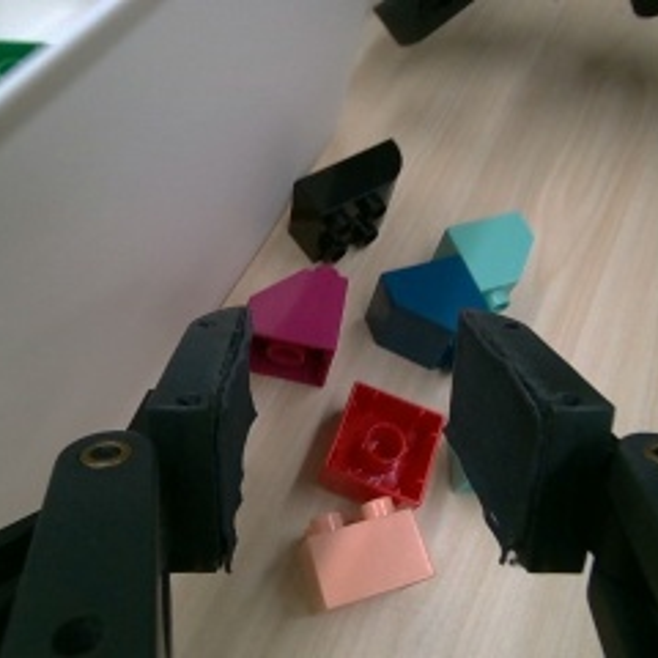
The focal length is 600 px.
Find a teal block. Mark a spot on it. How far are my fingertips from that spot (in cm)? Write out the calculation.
Where the fingertips would meet: at (354, 368), depth ≈ 11.4 cm
Teal block: at (489, 248), depth ≈ 21.8 cm
Forward = object depth - fingertip depth = 21.8 - 11.4 = 10.4 cm
Right of the fingertips ≈ 5.8 cm
Down from the fingertips ≈ -3.7 cm
Total distance = √(forward² + right² + down²) = √(10.4² + 5.8² + (-3.7)²) = 12.5 cm
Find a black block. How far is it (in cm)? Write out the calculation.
Position in the image: (346, 201)
Edge pixels: (288, 233), (393, 185)
Apparent size = √((393 - 288)² + (233 - 185)²) = 115 px
Real size ≈ 4.6 cm
Distance = focal length · real size / apparent size = 600 · 4.6 / 115 = 24.0 cm
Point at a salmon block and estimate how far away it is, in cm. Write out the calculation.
Position in the image: (368, 557)
Edge pixels: (351, 520), (376, 595)
Apparent size = √((376 - 351)² + (595 - 520)²) = 79 px
Real size ≈ 2.0 cm
Distance = focal length · real size / apparent size = 600 · 2.0 / 79 = 15.2 cm
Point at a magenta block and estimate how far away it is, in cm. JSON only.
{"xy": [300, 327], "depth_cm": 19.4}
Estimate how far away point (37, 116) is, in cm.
8.1
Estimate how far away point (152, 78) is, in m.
0.103
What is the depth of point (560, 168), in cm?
28.4
